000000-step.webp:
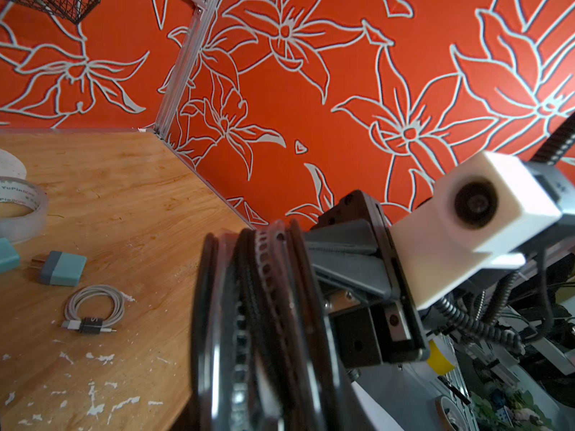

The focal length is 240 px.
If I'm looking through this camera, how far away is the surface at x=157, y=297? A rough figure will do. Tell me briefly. Its depth is about 43 centimeters.
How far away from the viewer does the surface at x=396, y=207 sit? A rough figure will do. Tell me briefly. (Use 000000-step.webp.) 65 centimeters, roughly.
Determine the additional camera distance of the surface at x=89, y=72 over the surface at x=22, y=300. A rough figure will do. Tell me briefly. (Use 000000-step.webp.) Around 24 centimeters deeper.
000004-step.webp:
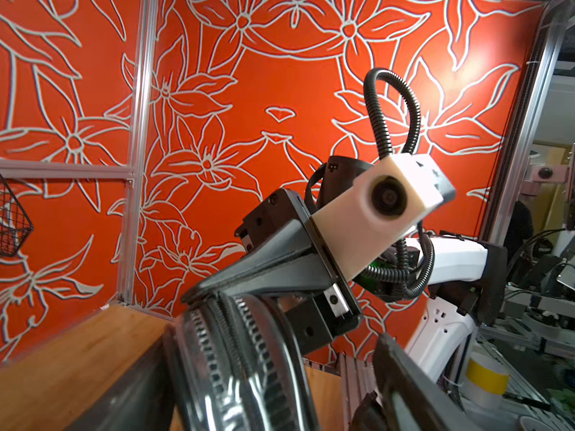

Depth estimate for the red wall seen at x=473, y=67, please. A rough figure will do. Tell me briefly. 58 centimeters, roughly.
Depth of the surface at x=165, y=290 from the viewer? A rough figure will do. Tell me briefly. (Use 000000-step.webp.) 44 centimeters from the camera.
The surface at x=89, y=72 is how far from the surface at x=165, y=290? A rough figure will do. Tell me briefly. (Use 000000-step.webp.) I'd say 52 centimeters.
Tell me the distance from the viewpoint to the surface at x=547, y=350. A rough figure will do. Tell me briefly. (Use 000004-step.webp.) It's roughly 99 centimeters from the lens.
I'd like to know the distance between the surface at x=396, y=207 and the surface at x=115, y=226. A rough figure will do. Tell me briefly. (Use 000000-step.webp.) Somewhere around 66 centimeters.
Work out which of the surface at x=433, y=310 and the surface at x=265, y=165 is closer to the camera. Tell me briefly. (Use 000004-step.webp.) The surface at x=433, y=310 is the nearer one.
